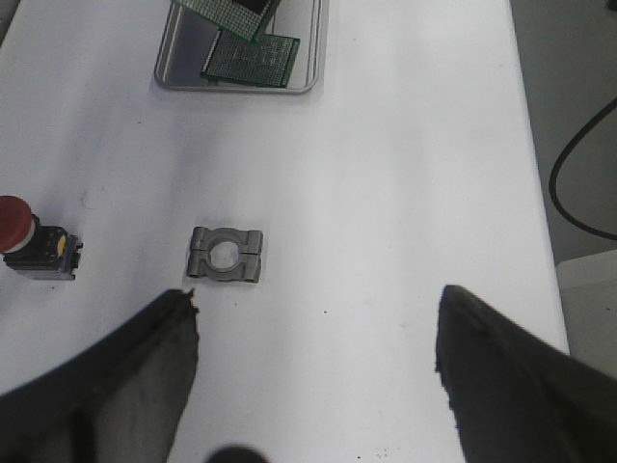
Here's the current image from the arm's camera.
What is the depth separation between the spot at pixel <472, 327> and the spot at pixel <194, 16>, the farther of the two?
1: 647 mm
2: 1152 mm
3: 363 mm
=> 3
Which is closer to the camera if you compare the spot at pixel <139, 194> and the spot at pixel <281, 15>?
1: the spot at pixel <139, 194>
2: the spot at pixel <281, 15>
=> 1
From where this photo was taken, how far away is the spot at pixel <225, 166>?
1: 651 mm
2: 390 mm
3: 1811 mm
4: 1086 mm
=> 2
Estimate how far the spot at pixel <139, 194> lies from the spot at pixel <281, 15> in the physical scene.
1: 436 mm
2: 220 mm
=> 2
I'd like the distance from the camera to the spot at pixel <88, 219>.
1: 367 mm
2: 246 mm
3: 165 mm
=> 1
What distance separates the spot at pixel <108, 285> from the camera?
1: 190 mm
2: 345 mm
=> 2
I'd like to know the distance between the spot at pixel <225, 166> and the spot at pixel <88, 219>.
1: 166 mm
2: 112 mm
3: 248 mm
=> 2
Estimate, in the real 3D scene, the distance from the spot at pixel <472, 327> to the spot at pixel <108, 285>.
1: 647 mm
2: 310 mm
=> 2
